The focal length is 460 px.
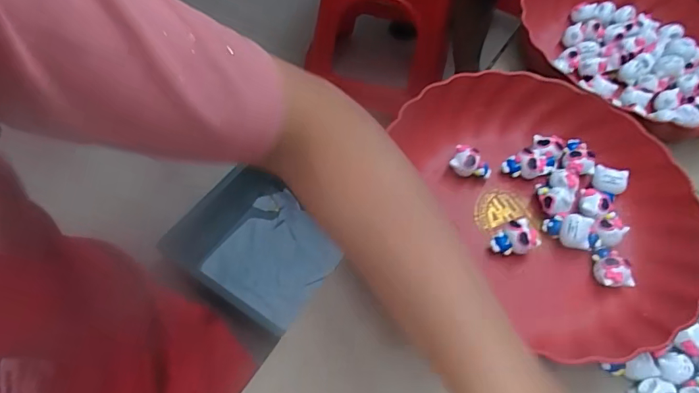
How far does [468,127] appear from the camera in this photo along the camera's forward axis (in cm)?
41.5

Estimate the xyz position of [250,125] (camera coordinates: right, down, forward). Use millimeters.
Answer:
(-51, -36, 238)

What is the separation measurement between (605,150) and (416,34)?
1.091m

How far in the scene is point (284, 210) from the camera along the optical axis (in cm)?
118.2

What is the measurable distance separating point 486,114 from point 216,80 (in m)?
0.269

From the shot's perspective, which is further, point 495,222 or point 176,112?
point 495,222

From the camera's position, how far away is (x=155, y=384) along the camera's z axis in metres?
0.358

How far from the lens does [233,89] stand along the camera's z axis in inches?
9.00

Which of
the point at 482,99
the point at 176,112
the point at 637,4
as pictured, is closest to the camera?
the point at 176,112

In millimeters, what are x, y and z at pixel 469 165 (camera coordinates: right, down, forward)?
(100, -26, 386)

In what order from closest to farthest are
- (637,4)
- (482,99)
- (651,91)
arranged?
(482,99) < (651,91) < (637,4)

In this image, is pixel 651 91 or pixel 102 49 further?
pixel 651 91

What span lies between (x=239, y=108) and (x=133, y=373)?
236 millimetres

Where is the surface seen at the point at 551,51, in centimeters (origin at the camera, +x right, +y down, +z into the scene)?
(22.6, -16.2, 51.7)

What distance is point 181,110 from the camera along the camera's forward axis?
21.2 cm

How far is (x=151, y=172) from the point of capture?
890mm

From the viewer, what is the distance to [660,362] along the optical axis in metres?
0.312

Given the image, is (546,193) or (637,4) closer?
(546,193)

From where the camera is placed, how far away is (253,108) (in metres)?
0.236

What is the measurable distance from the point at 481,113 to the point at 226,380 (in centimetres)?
33.1

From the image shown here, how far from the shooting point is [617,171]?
0.391 metres

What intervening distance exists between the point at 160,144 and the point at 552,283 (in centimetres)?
29.3

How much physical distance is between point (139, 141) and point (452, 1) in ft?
3.743
